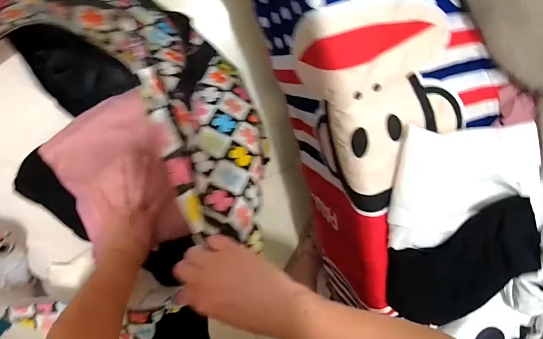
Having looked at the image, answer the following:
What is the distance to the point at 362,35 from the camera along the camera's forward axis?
43.8 cm

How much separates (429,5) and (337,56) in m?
0.170

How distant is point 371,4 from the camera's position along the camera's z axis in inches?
16.89

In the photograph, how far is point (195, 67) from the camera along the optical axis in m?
0.522

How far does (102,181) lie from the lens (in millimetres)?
494

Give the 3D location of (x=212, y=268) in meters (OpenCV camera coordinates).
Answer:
(-0.053, 0.091, 0.329)

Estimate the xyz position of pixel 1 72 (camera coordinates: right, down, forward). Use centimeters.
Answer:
(-37.8, -15.6, 42.0)

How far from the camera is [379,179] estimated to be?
0.495 m

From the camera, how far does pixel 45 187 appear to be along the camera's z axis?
1.558 feet

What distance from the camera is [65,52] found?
50.8 cm

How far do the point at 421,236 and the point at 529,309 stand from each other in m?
0.299

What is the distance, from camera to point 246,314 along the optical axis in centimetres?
30.1

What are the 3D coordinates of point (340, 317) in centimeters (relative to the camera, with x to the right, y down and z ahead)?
(6.2, 12.5, 29.8)

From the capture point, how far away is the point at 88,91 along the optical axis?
525 millimetres
